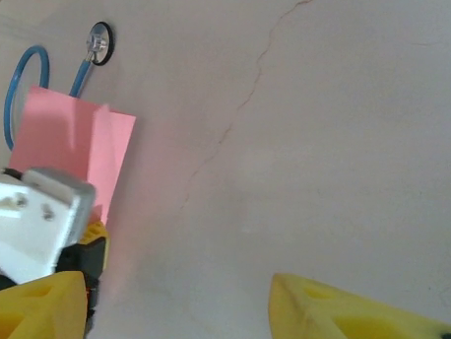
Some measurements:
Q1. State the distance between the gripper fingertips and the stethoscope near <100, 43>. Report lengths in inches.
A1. 13.9 inches

